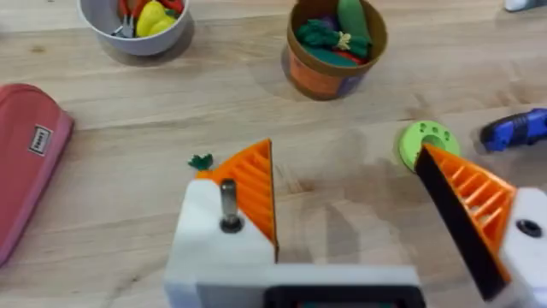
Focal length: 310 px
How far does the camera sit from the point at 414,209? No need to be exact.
Around 0.46 m

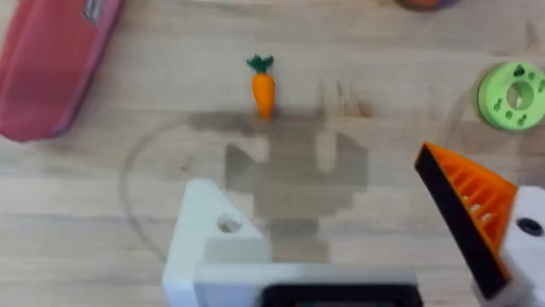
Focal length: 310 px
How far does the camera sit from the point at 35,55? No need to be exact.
Around 0.33 m

